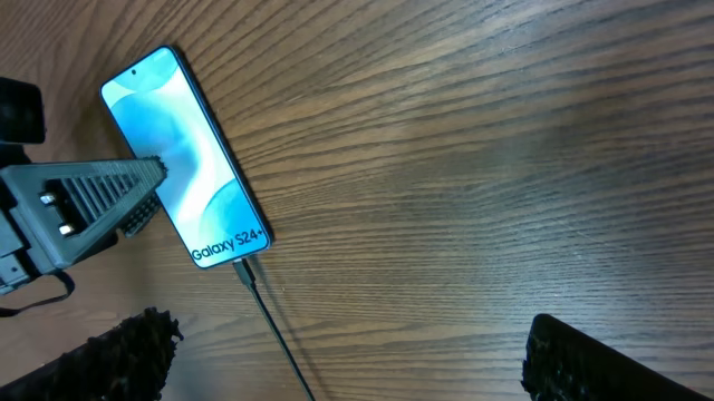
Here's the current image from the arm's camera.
Q1. How far ahead of the fingertips, in the direction they point, is the phone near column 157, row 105? Measure in cm. No need to be exact.
A1. 20

Q2. For alignment with the phone, is a rightward move of the end effector required? (yes/no)
A2. No.

